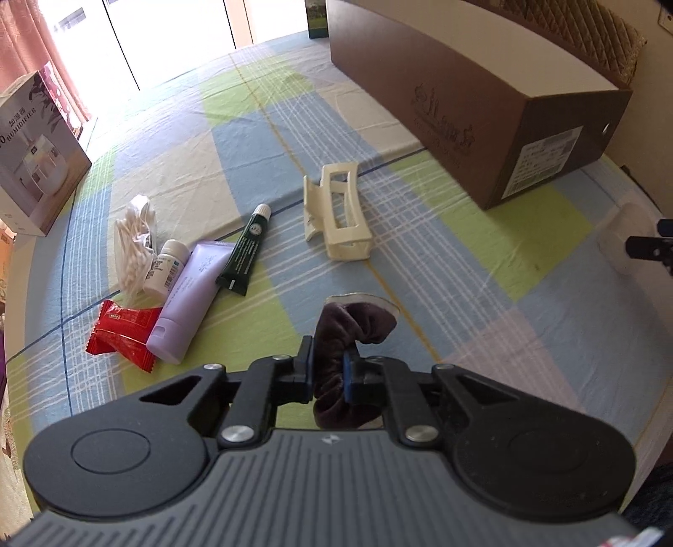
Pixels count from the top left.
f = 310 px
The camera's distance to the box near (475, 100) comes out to 20 cm.
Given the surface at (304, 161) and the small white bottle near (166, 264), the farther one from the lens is the surface at (304, 161).
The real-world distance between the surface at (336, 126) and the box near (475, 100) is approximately 17 cm.
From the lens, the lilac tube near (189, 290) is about 21 cm away.
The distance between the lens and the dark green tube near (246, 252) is 24 cm.
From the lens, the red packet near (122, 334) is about 19 cm away.
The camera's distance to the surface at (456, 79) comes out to 20 cm.
